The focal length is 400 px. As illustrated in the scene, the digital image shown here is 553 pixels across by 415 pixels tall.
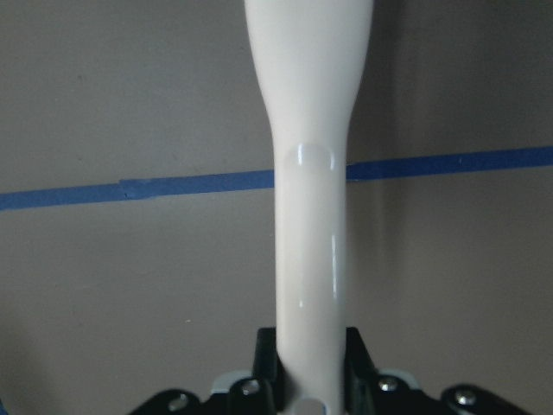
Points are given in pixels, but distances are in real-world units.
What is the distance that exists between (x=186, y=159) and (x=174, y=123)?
0.061 feet

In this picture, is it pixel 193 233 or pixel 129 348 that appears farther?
pixel 129 348

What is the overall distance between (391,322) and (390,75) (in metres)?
0.14

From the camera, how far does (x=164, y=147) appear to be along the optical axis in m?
0.20

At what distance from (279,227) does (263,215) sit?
0.08 m

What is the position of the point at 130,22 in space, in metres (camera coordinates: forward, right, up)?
(0.175, -0.066, 0.080)

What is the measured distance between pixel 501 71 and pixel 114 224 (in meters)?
0.21

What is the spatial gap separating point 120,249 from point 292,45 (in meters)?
0.15

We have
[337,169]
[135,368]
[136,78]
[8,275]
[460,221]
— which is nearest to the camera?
[337,169]

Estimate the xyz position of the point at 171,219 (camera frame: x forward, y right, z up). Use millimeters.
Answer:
(215, -59, -8)

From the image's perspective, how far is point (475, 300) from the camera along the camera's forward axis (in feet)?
0.75

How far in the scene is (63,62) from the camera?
0.18 m

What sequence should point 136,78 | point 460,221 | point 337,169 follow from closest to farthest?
point 337,169, point 136,78, point 460,221

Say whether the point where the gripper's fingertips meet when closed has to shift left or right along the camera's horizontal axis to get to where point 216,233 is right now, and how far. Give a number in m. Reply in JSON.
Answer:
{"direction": "left", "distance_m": 0.046}

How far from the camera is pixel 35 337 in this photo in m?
0.25

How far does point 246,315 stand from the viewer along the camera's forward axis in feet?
0.79

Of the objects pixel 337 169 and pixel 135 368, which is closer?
pixel 337 169

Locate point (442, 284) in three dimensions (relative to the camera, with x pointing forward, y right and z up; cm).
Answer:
(22.6, 9.1, -4.5)

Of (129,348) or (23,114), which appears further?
(129,348)

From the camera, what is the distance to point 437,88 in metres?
0.18

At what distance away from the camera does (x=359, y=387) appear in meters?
0.12

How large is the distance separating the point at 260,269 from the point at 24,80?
15.0cm

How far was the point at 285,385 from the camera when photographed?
0.13m

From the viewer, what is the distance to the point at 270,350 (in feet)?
0.45

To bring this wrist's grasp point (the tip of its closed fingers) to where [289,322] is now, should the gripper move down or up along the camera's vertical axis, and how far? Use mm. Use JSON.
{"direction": "up", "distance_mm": 21}

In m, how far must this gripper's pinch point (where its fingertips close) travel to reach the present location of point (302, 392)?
0.03

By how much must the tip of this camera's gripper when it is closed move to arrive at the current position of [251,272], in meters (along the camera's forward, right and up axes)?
(0.067, -0.028, 0.021)
